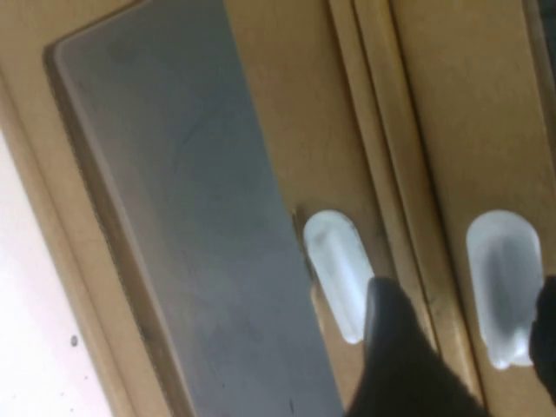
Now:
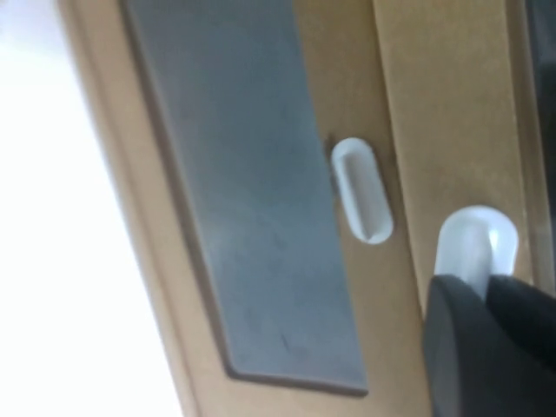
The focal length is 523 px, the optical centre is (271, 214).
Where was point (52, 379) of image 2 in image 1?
out of view
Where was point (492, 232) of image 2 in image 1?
out of view
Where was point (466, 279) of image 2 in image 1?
moved
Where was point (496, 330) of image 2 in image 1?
on the gripper
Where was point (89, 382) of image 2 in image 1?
out of view
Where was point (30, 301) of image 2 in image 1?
out of view
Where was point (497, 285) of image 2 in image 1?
on the gripper
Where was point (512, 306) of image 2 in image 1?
on the gripper
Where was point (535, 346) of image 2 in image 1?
on the gripper
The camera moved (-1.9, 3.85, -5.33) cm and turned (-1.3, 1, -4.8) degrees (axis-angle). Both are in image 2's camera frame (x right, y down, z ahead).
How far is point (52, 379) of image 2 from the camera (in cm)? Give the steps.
In image 1: out of view, so can't triangulate
Depth ≈ 23.0 cm
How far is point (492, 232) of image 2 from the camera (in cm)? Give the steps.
In image 1: out of view, so can't triangulate
Depth ≈ 11.7 cm
